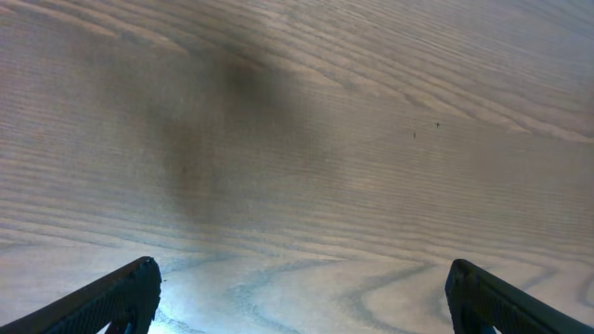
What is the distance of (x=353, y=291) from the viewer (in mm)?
298

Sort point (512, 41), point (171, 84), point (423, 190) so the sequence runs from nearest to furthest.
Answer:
1. point (171, 84)
2. point (423, 190)
3. point (512, 41)

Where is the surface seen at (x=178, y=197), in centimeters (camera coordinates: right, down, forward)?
(-10.5, 2.6, 26.2)

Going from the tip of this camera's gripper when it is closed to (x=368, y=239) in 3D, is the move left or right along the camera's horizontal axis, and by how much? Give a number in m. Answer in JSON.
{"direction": "right", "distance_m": 0.073}

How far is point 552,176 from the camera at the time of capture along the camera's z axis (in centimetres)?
41.2

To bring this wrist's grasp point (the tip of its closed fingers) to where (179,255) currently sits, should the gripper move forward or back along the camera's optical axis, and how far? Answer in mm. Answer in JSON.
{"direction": "forward", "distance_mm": 160}

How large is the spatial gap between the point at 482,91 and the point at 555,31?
204 millimetres

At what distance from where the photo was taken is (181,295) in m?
0.251

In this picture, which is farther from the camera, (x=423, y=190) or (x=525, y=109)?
(x=525, y=109)

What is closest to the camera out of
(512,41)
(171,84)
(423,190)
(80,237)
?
(80,237)

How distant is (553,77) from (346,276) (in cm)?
43.9

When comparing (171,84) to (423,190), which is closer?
(171,84)

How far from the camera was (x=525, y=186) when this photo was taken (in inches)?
15.46

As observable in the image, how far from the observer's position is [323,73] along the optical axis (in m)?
0.326

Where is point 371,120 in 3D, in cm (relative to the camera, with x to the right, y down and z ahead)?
(8.1, -5.3, 33.6)

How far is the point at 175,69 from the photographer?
278 mm

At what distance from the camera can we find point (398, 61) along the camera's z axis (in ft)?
1.180

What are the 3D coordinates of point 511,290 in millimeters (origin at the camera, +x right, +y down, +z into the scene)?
(51, 29, 71)

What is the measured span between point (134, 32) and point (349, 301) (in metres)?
0.324

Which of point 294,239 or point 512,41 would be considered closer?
point 294,239

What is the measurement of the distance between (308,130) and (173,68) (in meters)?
0.141

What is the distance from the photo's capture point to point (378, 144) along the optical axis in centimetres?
33.3

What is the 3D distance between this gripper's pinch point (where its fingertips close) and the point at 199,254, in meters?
0.190

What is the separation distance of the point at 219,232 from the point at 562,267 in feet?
1.443

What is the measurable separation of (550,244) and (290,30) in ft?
1.398

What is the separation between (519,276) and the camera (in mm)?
366

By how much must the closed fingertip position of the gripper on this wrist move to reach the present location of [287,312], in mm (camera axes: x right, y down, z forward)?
(-10, 99, 180)
